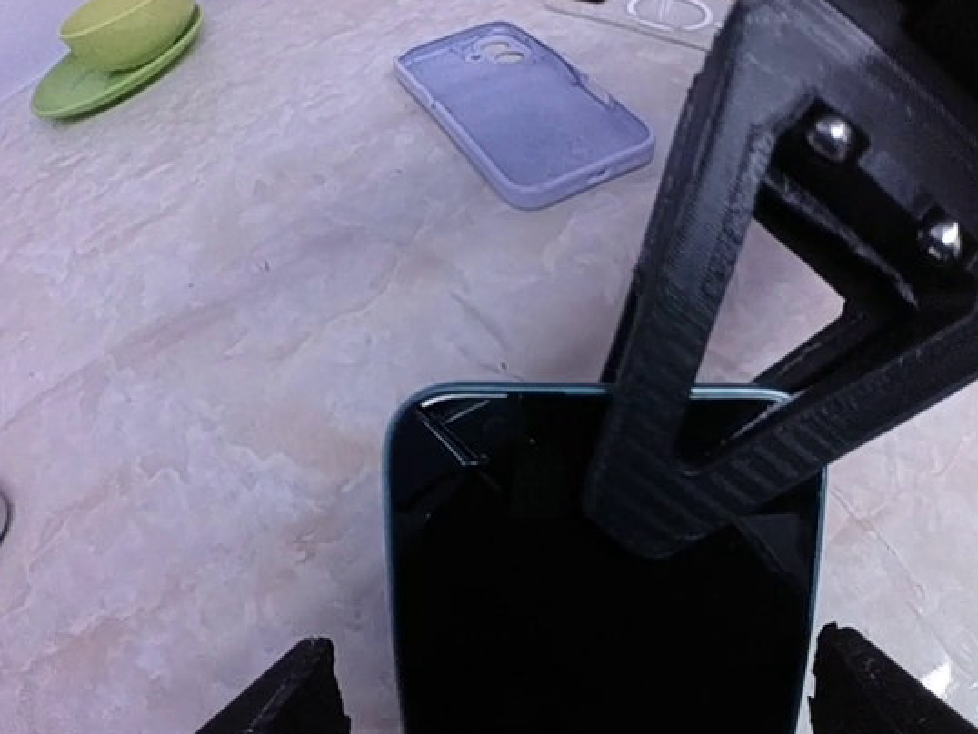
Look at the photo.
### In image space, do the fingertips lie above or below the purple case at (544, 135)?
below

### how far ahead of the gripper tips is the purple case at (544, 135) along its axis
0.237 m

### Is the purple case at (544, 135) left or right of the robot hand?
left

